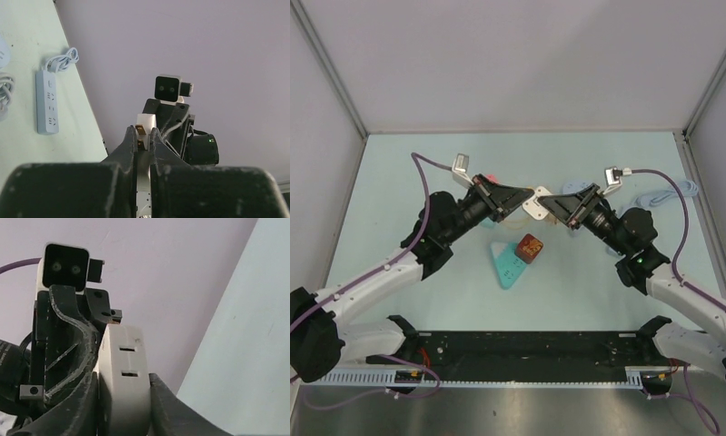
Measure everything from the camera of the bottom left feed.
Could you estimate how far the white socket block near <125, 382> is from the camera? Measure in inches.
around 4.7 inches
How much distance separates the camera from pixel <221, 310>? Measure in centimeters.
around 79.2 centimeters
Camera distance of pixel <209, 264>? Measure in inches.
around 32.2 inches
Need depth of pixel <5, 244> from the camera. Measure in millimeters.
around 703 millimeters
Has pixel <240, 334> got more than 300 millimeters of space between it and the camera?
yes
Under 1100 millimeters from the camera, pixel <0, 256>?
yes
